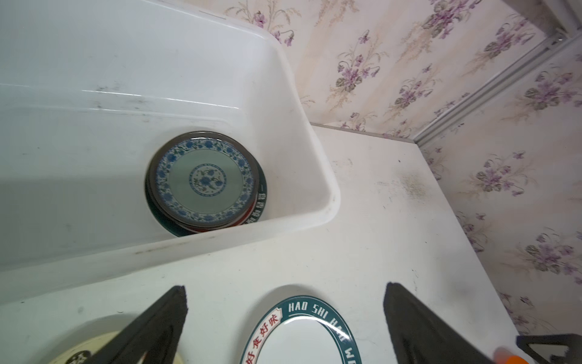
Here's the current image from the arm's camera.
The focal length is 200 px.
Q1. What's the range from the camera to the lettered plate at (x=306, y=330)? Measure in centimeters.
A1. 28.9

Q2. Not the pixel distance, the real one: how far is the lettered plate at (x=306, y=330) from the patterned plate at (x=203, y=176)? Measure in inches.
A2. 10.2

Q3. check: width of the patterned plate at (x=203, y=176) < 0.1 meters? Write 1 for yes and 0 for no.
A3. 0

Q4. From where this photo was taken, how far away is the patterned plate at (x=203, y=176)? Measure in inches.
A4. 12.4

